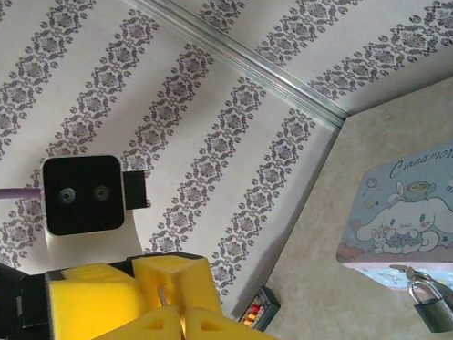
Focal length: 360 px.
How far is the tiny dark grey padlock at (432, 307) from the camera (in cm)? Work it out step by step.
True size ≈ 2.9 cm
Endpoints: (421, 316), (446, 297)
Size in pixels = √((446 - 421)² + (316 - 297)²) = 31 px
Distance from the camera = focal length · true size / size in pixels = 360 · 2.9 / 31 = 33.7 cm
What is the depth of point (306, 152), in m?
0.80
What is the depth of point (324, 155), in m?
0.80
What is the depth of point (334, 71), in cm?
67.3
